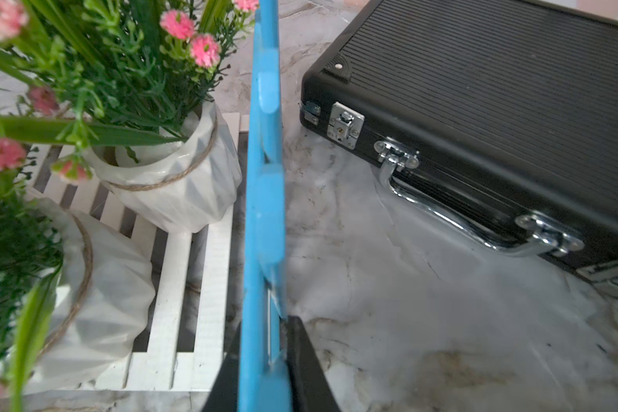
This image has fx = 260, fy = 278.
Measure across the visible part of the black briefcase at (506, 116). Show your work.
Real size ≈ 22.2 cm
Edge pixels: (459, 244), (549, 3)
Apparent size = √((549 − 459)² + (244 − 3)²) = 257 px
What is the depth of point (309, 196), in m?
0.237
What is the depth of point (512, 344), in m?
0.176
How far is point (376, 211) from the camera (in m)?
0.225
